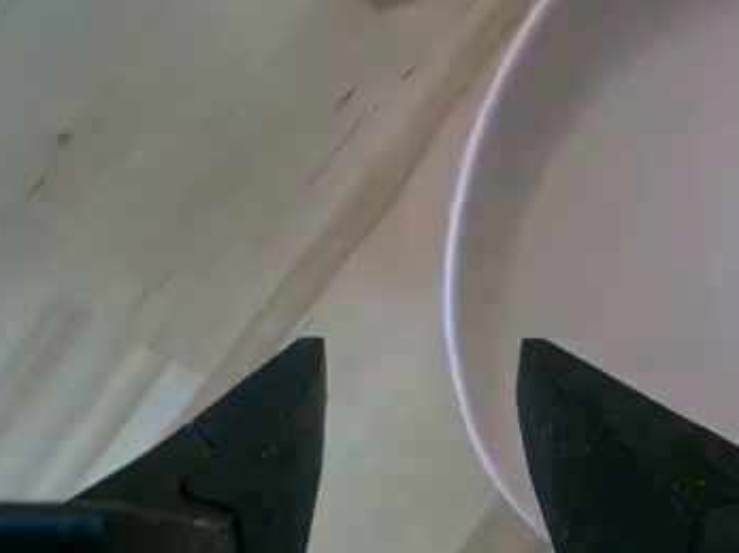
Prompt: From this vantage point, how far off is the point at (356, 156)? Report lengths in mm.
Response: It's 167 mm away.

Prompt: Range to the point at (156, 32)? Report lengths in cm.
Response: About 14.6 cm.

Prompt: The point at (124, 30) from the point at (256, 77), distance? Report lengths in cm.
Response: They're about 2.9 cm apart.

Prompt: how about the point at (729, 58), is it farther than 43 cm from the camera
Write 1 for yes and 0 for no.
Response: 0

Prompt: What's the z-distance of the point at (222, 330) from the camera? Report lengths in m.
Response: Its depth is about 0.169 m.

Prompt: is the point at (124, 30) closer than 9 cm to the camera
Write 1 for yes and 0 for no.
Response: 0

